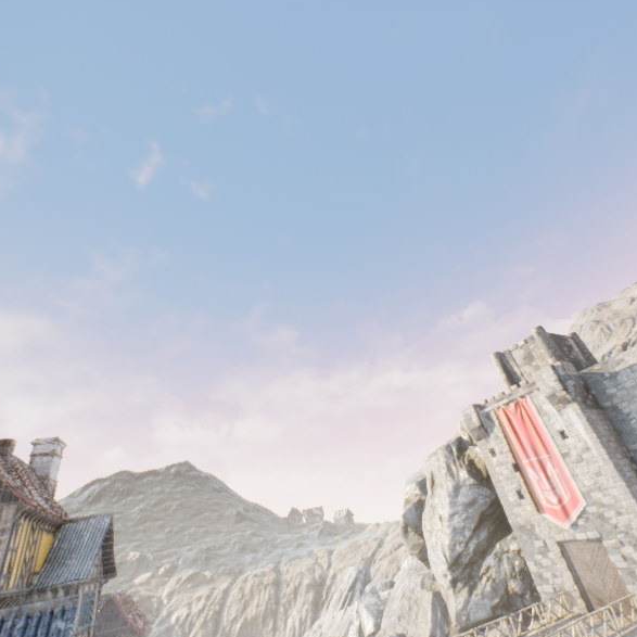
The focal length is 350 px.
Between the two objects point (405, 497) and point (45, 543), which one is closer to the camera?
point (45, 543)

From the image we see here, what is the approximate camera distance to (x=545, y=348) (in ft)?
102

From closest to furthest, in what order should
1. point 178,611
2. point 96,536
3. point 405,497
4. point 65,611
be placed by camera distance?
1. point 65,611
2. point 96,536
3. point 405,497
4. point 178,611

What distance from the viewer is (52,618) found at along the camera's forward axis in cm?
640

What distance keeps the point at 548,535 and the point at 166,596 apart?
67.3 metres

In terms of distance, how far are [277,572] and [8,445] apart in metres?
66.3

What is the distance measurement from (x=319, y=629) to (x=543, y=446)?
41858mm

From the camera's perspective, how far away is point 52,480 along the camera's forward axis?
20.5 meters

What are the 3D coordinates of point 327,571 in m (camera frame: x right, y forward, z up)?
(1.60, 64.49, -47.69)

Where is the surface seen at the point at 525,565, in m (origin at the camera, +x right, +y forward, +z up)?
(16.19, 27.12, -19.43)

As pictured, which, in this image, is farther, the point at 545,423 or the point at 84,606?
the point at 545,423

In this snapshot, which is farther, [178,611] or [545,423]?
[178,611]

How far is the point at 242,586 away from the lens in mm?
61209

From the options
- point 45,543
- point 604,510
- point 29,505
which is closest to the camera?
point 29,505

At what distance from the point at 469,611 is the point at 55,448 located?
33743 mm

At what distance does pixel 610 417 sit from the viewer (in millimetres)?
25055

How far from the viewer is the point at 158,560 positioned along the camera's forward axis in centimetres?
7646

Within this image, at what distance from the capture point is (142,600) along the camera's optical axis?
59381 millimetres

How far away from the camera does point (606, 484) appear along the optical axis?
879 inches

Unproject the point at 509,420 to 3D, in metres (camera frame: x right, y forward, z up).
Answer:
(15.37, 28.13, -8.30)

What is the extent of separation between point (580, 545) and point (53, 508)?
105 feet

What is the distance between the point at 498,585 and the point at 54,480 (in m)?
33.5

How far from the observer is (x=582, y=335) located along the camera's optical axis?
3131 inches
